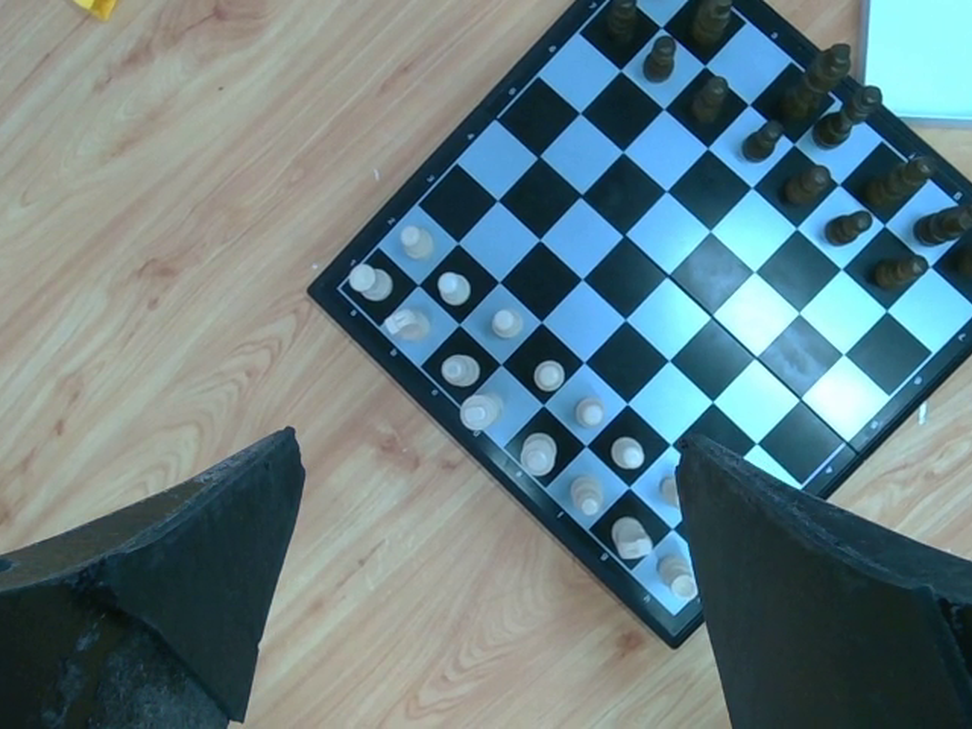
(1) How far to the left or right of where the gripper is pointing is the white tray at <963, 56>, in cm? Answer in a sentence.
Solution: For the fingers to line up with the white tray at <963, 56>, the hand should shift 25.3 centimeters to the right.
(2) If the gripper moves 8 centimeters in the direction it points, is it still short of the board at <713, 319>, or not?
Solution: Yes.
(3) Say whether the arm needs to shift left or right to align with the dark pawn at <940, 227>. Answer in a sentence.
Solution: The lateral correction needed for the dark pawn at <940, 227> is to the right.
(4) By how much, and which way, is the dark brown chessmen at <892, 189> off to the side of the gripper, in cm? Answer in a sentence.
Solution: Lining my fingers up with the dark brown chessmen at <892, 189> takes a sideways move of 19.9 centimeters to the right.
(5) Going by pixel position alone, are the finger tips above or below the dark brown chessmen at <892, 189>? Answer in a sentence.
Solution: The finger tips appear below the dark brown chessmen at <892, 189> in the image.
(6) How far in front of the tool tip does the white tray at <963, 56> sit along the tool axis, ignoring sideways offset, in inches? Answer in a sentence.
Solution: To be level with the white tray at <963, 56>, the gripper must still advance 10.7 inches.
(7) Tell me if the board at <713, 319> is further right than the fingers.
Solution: Yes.
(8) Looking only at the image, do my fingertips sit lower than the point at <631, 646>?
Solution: No.
